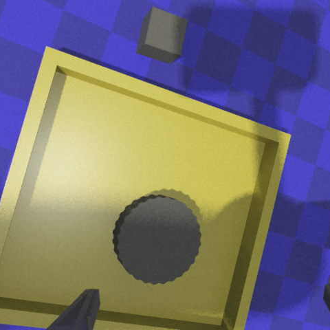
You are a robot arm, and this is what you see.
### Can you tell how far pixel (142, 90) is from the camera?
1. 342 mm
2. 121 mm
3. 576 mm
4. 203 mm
4.

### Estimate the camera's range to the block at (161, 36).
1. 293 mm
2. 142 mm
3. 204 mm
3.

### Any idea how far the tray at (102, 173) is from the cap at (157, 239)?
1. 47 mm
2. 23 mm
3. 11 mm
1.

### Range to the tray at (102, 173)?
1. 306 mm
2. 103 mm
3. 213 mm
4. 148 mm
3.

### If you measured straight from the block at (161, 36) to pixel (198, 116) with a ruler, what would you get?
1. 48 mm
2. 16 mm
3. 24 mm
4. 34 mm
1.

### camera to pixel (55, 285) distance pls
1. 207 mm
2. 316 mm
1.

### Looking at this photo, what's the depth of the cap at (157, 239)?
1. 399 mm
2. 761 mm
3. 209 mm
3.

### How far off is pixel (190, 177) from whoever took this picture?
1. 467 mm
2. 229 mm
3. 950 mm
2.

